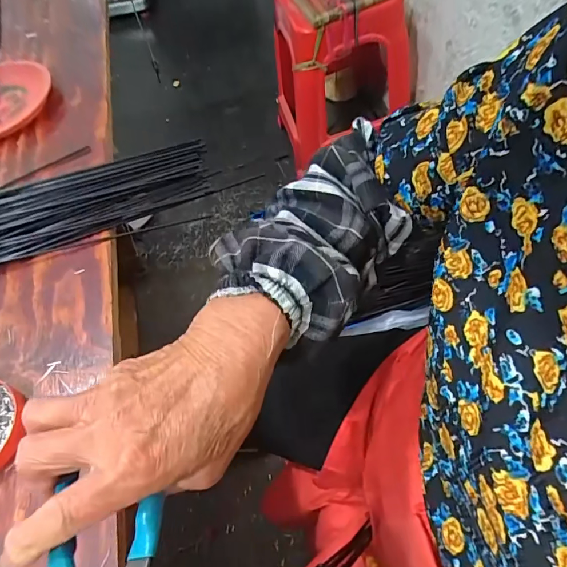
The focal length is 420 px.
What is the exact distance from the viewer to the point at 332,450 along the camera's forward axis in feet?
1.591

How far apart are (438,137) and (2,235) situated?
41.6 centimetres

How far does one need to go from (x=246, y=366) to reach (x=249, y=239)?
83mm

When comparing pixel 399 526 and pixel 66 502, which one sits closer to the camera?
pixel 66 502

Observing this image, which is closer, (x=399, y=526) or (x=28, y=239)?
(x=399, y=526)

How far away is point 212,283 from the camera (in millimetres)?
1339

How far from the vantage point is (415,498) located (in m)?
0.321

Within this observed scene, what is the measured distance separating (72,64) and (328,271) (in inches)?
22.02

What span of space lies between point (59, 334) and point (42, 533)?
0.218 meters

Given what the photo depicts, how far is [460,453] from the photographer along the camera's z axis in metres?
0.246

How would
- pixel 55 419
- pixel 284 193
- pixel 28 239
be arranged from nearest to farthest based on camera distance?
1. pixel 55 419
2. pixel 284 193
3. pixel 28 239

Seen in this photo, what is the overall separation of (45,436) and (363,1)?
1.179m

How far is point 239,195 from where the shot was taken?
150.4 centimetres

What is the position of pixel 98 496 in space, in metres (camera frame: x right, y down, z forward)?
(-0.084, 0.096, 0.177)

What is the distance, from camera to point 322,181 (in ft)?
0.956

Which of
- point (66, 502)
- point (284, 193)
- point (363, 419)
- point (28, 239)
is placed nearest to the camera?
point (66, 502)

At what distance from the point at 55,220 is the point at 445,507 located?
431 mm

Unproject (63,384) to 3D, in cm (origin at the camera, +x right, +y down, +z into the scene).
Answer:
(-18.5, 8.5, 33.3)

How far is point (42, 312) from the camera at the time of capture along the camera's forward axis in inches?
14.73

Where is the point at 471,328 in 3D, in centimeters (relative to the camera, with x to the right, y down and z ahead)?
(10.6, 2.6, 24.2)

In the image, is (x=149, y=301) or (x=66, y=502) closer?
(x=66, y=502)

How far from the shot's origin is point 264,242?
10.16 inches

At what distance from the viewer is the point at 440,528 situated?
0.904 ft
